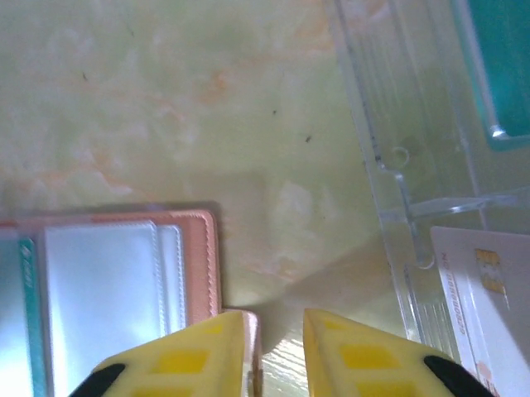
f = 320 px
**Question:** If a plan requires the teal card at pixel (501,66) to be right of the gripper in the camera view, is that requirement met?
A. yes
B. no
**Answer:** A. yes

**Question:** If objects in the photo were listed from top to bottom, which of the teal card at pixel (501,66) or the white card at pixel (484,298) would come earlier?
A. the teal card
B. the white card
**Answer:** A. the teal card

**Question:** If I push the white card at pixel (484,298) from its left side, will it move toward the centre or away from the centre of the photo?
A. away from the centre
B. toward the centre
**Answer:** A. away from the centre

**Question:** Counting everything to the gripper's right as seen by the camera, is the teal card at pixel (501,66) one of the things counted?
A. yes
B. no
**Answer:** A. yes

